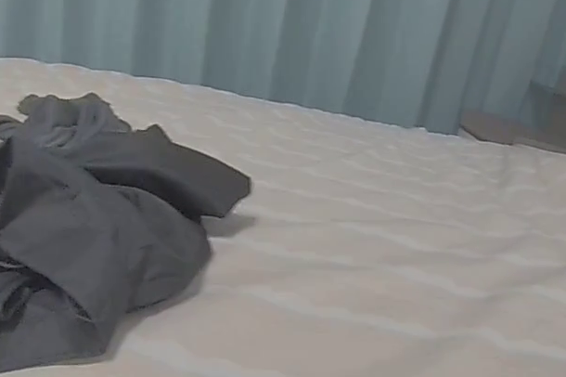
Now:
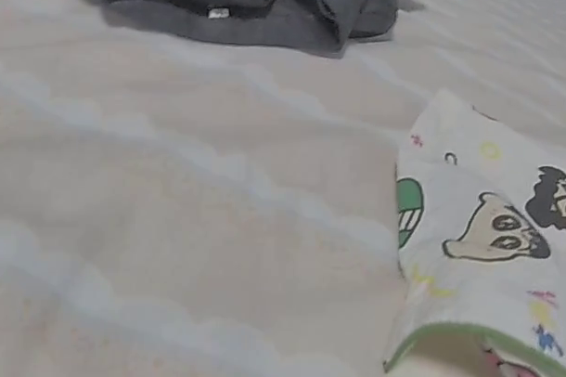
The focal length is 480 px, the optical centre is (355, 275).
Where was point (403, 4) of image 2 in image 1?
[221, 230]
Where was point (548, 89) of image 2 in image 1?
[409, 285]
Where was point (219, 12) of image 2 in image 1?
out of view
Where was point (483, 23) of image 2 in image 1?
[330, 216]
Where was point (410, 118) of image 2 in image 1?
out of view
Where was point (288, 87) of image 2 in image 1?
out of view
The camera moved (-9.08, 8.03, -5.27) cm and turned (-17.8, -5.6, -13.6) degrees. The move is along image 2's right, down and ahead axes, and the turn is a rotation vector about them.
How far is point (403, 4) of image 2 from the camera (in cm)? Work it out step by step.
Match in image 1: (221, 230)
Lens distortion: too large to triangulate
Estimated depth ≈ 42.7 cm
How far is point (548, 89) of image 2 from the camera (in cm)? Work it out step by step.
Match in image 1: (409, 285)
Lens distortion: too large to triangulate
Estimated depth ≈ 41.1 cm
